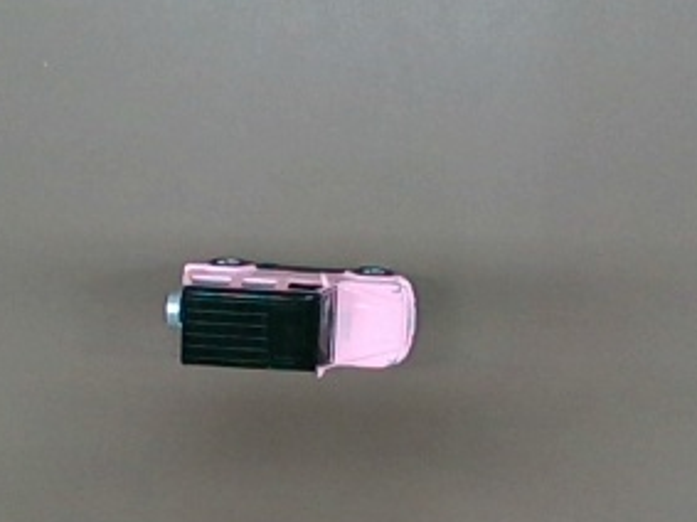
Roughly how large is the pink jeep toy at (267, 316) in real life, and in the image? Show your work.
Physical size ≈ 12.8 cm
Edges: (166, 311), (412, 324)
Apparent size = √((412 - 166)² + (324 - 311)²) = 246 px
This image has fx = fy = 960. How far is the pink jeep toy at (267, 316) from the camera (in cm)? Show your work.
Distance from the camera = focal length · physical size / apparent size = 960 · 12.8 / 246 = 50.0 cm
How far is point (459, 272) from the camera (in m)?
0.537
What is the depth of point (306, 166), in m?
0.528
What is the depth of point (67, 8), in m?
0.513
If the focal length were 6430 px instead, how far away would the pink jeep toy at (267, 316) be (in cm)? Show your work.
Distance from the camera = focal length · physical size / apparent size = 6430 · 12.8 / 246 = 334.6 cm
